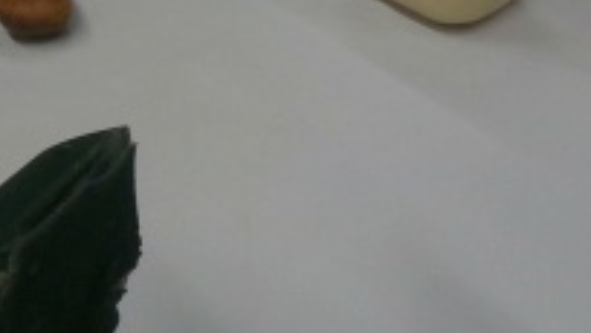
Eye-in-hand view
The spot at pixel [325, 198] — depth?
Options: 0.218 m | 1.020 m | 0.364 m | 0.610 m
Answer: 0.218 m
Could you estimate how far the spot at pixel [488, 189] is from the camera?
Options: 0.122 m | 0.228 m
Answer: 0.228 m
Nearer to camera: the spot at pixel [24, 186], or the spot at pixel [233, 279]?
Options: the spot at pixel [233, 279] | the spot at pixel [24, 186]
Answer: the spot at pixel [24, 186]
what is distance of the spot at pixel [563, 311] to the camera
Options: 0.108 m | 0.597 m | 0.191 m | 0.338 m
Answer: 0.191 m
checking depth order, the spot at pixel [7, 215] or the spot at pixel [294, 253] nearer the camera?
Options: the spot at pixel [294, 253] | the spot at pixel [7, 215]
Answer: the spot at pixel [7, 215]
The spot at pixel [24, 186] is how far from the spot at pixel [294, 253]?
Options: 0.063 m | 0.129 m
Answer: 0.129 m
